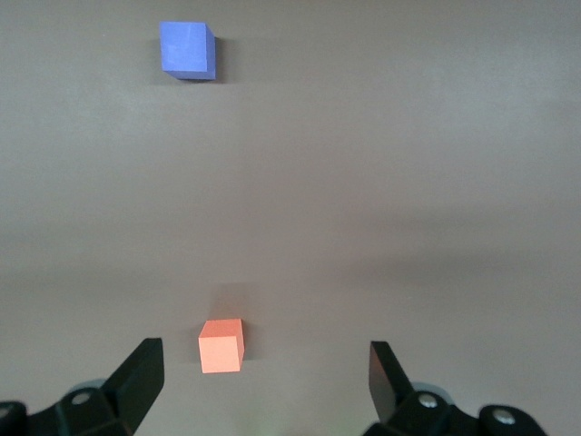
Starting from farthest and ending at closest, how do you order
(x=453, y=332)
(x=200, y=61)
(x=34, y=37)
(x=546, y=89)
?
(x=453, y=332), (x=546, y=89), (x=34, y=37), (x=200, y=61)

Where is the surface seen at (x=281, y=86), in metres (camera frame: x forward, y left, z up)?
(0.524, 0.016, 0.198)

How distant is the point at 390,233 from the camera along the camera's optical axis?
57.6 centimetres

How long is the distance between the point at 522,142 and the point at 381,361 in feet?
1.842

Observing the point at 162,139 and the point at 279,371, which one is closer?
the point at 162,139

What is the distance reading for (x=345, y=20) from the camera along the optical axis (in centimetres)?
50.6

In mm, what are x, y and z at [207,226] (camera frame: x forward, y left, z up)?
(567, 138, -12)

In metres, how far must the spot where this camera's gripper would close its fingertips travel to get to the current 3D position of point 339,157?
0.423

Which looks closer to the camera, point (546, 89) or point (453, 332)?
point (546, 89)

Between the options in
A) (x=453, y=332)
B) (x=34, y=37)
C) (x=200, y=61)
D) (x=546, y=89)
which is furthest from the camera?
(x=453, y=332)

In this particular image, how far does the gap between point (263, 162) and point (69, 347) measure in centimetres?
46.9

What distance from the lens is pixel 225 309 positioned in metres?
0.599

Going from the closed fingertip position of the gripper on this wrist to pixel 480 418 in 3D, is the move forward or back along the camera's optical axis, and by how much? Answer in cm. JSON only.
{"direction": "back", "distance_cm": 6.5}

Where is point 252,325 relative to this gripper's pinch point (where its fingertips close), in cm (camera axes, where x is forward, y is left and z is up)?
(44.3, 5.8, -12.4)

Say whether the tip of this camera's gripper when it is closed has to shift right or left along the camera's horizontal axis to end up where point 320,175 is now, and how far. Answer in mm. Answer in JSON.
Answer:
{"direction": "right", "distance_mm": 53}

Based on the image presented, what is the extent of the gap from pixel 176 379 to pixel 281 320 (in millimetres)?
222

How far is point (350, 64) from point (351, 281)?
0.341 meters

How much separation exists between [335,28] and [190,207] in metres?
0.347

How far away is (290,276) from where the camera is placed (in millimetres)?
589

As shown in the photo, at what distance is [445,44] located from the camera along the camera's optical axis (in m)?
0.516

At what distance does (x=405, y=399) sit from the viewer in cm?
11.1

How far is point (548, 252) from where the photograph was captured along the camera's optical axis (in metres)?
0.589

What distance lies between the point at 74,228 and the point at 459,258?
0.635m

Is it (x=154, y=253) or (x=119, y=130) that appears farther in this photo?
(x=154, y=253)

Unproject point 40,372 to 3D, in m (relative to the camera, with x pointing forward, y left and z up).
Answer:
(0.617, 0.447, -0.272)

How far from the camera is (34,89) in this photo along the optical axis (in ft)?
1.691

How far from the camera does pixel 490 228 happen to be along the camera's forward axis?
0.578m
